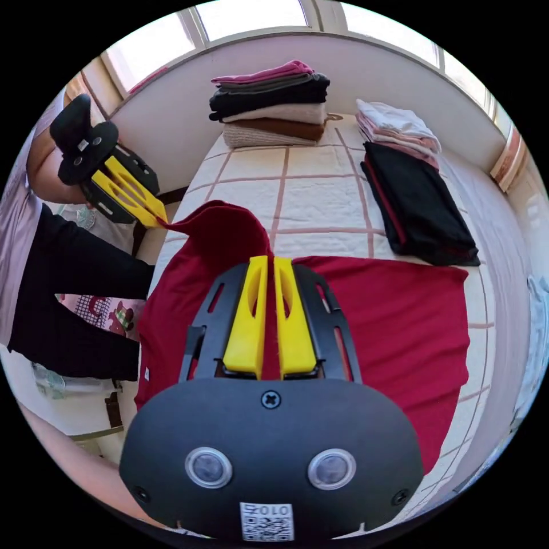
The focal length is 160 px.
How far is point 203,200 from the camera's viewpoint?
1.325 feet

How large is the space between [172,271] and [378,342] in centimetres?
44.9

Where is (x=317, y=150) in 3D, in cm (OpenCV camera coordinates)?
(14.9, -43.9, 42.1)

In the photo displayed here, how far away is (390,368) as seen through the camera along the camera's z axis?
21.0 cm

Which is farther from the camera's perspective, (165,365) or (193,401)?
(165,365)

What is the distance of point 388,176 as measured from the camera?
26.1 centimetres

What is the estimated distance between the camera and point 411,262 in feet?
0.86

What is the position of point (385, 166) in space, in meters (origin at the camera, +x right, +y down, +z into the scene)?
(0.273, -0.275, 0.271)

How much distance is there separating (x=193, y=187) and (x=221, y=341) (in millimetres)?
567

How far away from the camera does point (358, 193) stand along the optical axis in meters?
0.34

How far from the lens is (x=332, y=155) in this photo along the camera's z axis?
40.2 cm

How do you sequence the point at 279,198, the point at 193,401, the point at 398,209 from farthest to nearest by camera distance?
1. the point at 279,198
2. the point at 398,209
3. the point at 193,401

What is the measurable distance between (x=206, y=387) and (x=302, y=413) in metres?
0.04

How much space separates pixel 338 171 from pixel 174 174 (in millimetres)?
1501

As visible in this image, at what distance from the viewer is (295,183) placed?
378mm

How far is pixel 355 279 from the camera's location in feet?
0.90

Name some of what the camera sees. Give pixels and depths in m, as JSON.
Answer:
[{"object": "shirt", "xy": [389, 321], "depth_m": 0.237}]

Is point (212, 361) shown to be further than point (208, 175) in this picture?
No
